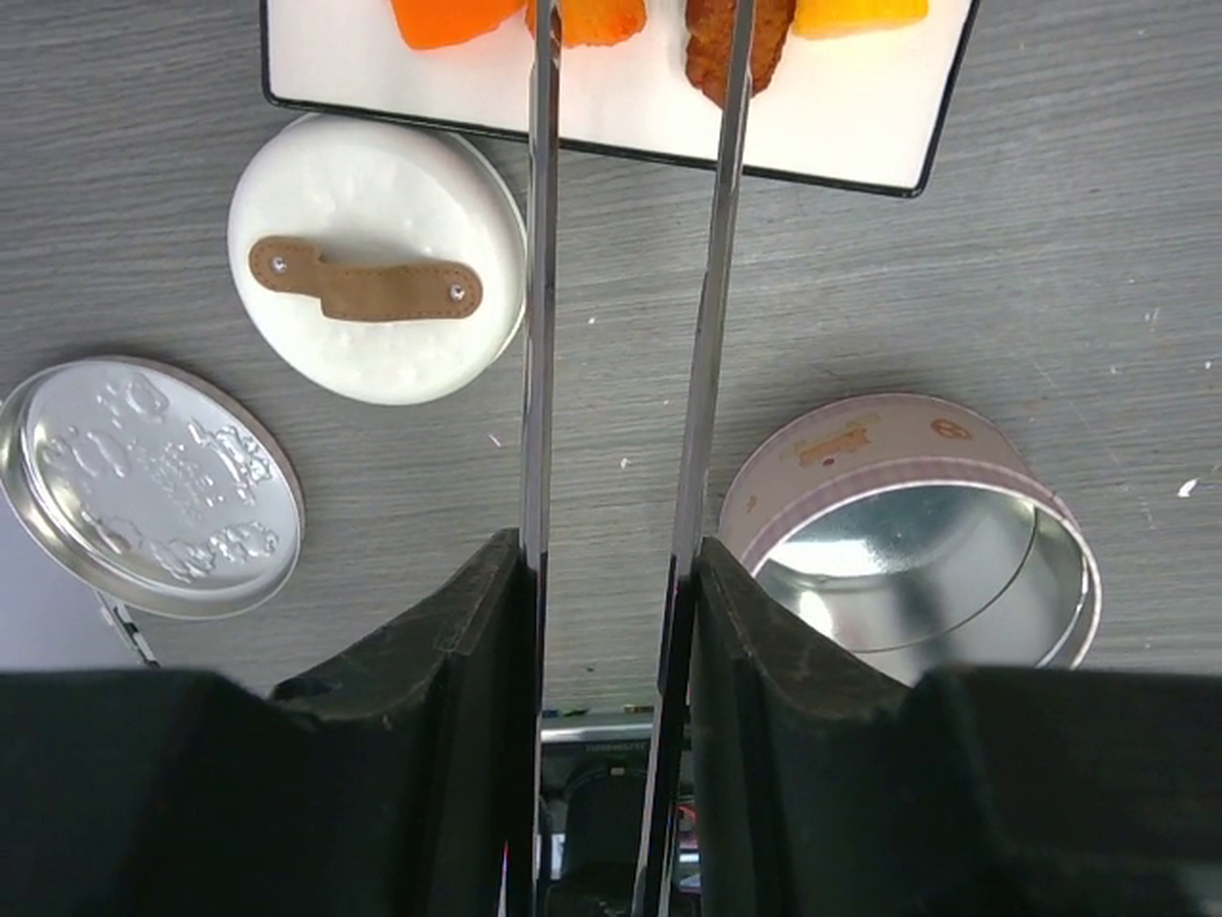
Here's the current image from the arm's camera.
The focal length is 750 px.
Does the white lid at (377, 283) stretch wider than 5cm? Yes.
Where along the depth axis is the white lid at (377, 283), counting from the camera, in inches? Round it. 10
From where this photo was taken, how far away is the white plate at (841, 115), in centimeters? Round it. 23
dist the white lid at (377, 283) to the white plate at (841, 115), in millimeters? 159
